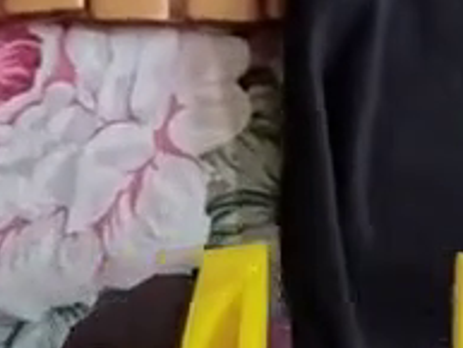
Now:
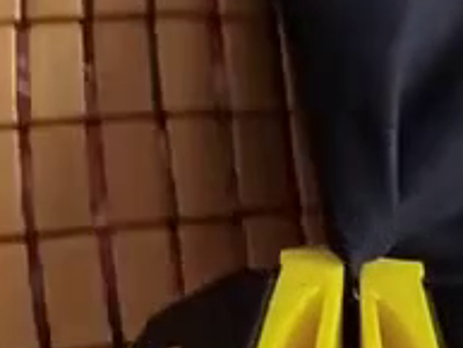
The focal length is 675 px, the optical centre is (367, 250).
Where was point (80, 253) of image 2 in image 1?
out of view
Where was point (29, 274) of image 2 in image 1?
out of view
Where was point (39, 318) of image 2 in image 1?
out of view
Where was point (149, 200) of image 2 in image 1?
out of view
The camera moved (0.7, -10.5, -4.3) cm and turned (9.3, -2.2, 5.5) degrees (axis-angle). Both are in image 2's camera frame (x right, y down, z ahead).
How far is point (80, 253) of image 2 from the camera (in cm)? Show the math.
In image 1: out of view, so can't triangulate
Estimated depth ≈ 23.6 cm
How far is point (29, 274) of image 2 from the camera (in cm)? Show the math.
In image 1: out of view, so can't triangulate
Estimated depth ≈ 22.9 cm
